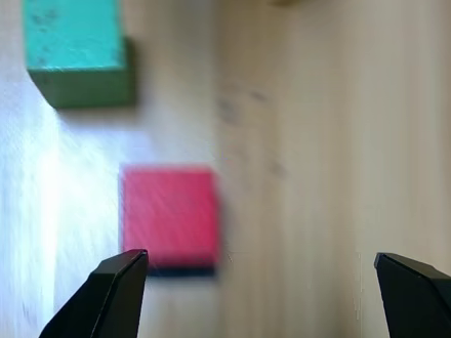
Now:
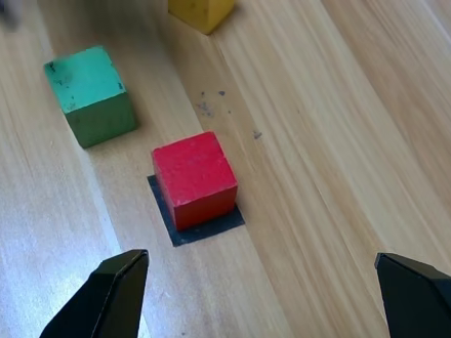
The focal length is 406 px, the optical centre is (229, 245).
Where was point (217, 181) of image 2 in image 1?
[191, 242]
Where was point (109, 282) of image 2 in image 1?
on the gripper
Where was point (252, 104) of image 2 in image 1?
[290, 128]
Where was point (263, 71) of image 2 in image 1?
[325, 85]
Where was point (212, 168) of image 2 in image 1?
[192, 221]
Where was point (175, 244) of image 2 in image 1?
hidden
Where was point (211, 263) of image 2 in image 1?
[155, 317]
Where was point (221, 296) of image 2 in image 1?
out of view
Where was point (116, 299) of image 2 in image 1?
on the gripper
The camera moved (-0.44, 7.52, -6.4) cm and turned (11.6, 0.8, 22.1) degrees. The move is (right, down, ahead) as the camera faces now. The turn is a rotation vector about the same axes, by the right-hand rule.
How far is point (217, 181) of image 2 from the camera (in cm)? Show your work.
In image 1: (191, 242)
Lens distortion: small
Without the rotation = (191, 242) rotated by (-11.6, -0.8, -22.1) degrees = (202, 339)
Shift in y = 339 − 181 = 158 px
Pixels from centre = 339 − 245 = 94 px
Depth = (focal length × move down − pixels from centre × move ahead) ÷ shift = (406 × 7.52 − 94 × (-6.4)) ÷ 158 = (3053.12 − (-601.6)) ÷ 158 = 3654.72 ÷ 158 = 23.1 cm
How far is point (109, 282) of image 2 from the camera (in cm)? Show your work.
In image 1: it moves with the camera, so can't triangulate
Depth ≈ 10.0 cm
